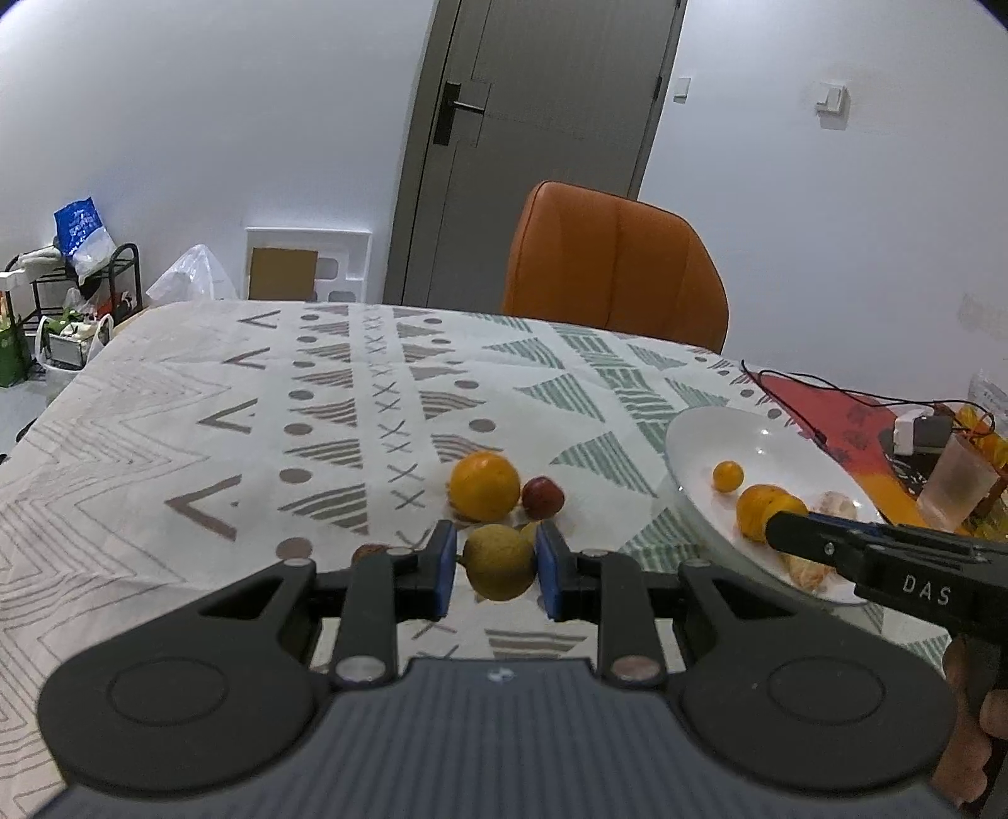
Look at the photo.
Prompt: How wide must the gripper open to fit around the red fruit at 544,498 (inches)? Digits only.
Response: 1.0

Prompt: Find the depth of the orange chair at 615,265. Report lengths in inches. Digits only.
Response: 32.0

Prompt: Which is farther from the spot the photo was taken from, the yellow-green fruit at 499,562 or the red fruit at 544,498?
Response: red fruit

